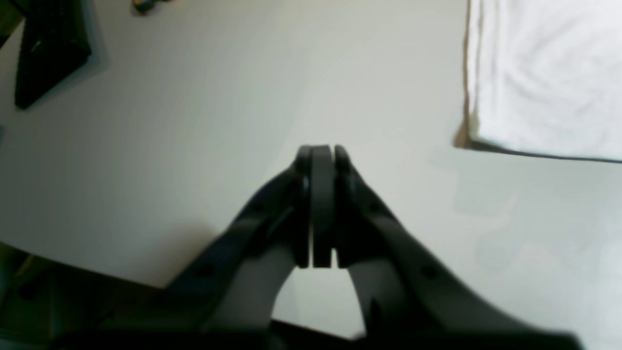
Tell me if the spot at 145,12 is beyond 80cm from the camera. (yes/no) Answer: no
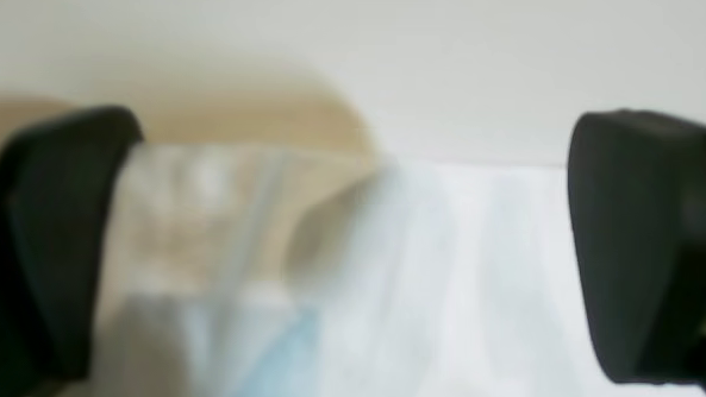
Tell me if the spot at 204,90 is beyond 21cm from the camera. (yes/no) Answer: no
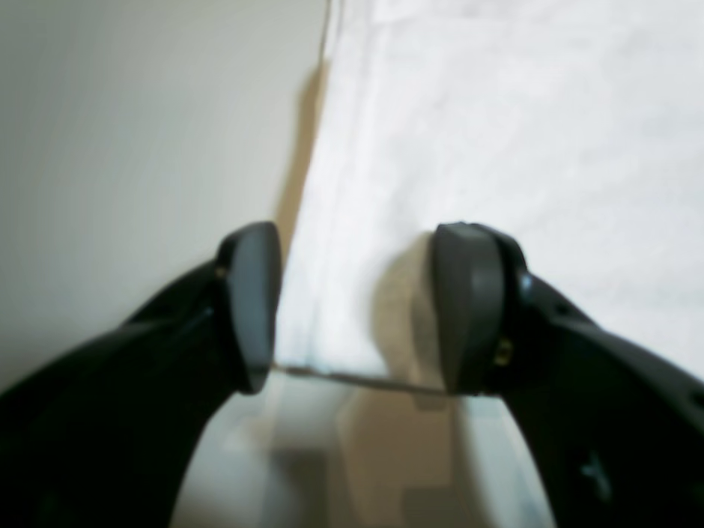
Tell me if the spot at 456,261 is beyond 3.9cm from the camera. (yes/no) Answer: yes
